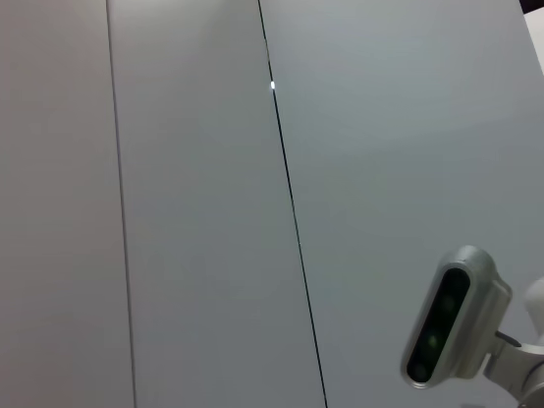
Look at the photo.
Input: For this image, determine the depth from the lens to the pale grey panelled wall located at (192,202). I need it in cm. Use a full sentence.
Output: In camera coordinates, the pale grey panelled wall located at (192,202) has a depth of 67.9 centimetres.
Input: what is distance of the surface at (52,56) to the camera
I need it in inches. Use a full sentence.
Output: From the viewpoint of this photo, the surface at (52,56) is 21.5 inches away.
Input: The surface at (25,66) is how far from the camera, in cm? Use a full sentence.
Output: The camera is separated from the surface at (25,66) by 51.3 centimetres.
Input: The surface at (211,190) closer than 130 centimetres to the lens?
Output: yes
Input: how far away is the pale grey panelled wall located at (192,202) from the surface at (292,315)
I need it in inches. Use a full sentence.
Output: Going straight from the surface at (292,315) to the pale grey panelled wall located at (192,202) covers 9.1 inches.
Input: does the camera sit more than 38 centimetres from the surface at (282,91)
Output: yes
